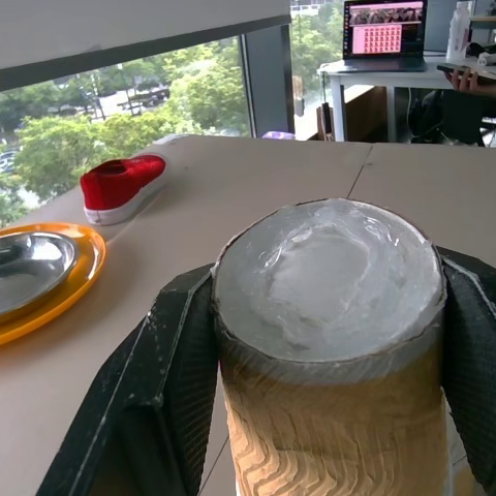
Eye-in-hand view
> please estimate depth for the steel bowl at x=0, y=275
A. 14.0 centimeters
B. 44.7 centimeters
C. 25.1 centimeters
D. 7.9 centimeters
B. 44.7 centimeters
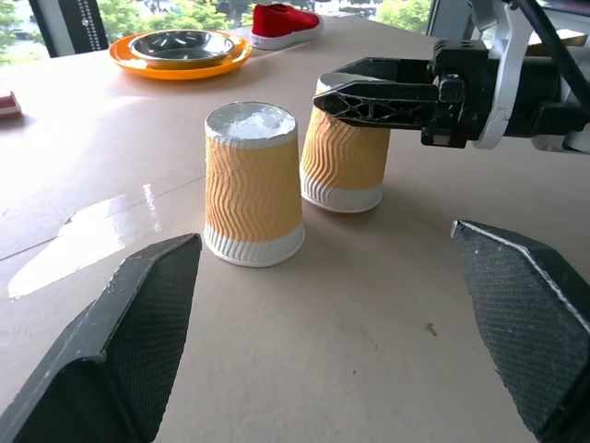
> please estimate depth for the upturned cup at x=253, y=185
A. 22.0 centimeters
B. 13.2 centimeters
A. 22.0 centimeters
